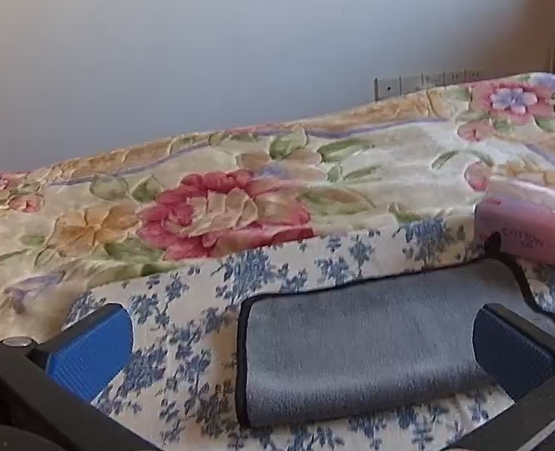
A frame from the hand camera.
What distance separates pixel <180, 112> from the camera? Answer in centimeters. Leave out the unit.
Answer: 167.9
how far apart pixel <294, 336> and pixel <166, 64>
Answer in centimeters. Leave out the unit.
Answer: 131.7
Say the depth of pixel <260, 127>. Answer in centimeters. Leave out the unit.
Answer: 99.7
What distance separates pixel <319, 27> from the camera? Answer in centimeters. Leave out the unit.
Answer: 159.0
Tell me the distance from the viewpoint to pixel <166, 64>. Answer in centimeters. Leave out the unit.
Answer: 159.6
